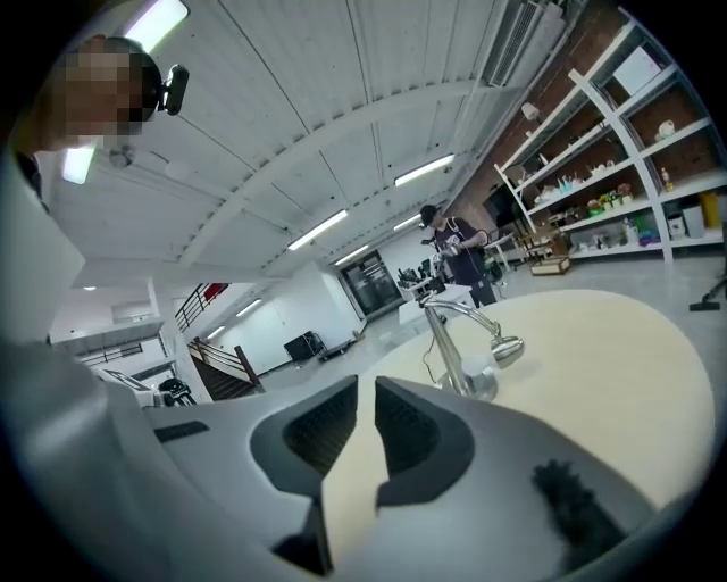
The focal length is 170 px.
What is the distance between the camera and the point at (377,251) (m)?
5.029m.
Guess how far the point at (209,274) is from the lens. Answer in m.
2.490m.
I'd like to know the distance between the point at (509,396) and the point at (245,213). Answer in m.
3.030m.
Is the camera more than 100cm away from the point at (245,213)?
Yes.
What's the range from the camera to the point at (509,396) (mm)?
264mm.
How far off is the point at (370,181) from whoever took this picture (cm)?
293.4cm.
